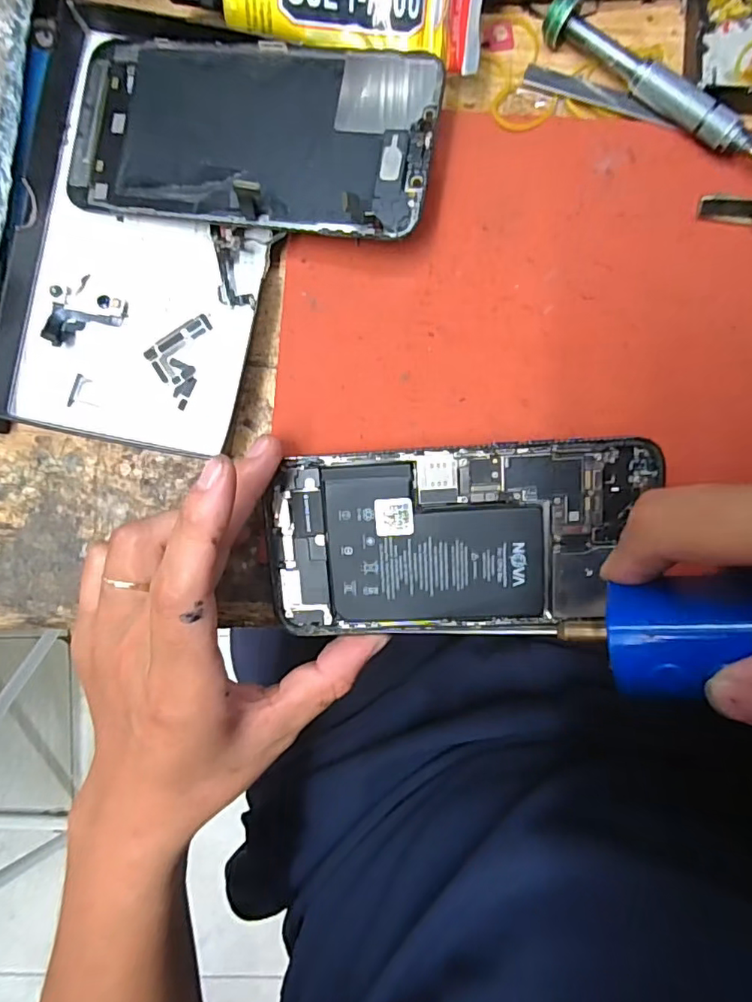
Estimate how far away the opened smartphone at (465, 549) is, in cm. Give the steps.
Edge pixels: (266, 503), (663, 485)
Physical size across the view: about 16.5 cm
Size in pixels = sqrt((663 - 266)^2 + (503 - 485)^2) = 397 px
Focal length: about 550 px
Depth = focal length * physical size / size in pixels = 550 * 16.5 / 397 = 22.9 cm
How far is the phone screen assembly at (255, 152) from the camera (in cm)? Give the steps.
Edge pixels: (79, 121), (433, 150)
Physical size across the view: about 14.4 cm
Size in pixels = sqrt((433 - 79)^2 + (150 - 121)^2) = 355 px
Depth = focal length * physical size / size in pixels = 550 * 14.4 / 355 = 22.3 cm
